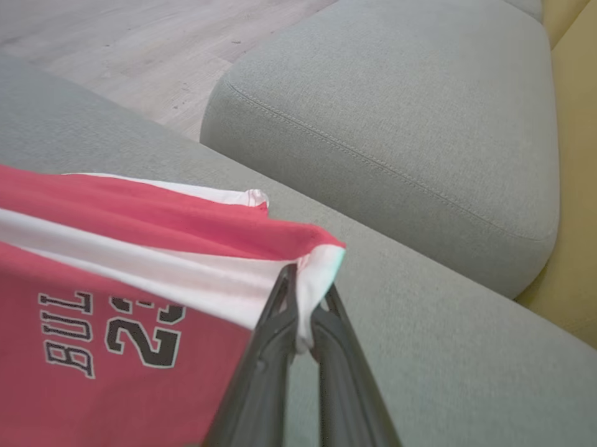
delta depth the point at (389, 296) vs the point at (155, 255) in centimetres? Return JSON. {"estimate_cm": 11.4}
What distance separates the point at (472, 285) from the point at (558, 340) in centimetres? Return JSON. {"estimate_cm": 9.0}
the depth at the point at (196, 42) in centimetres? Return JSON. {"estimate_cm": 118.1}
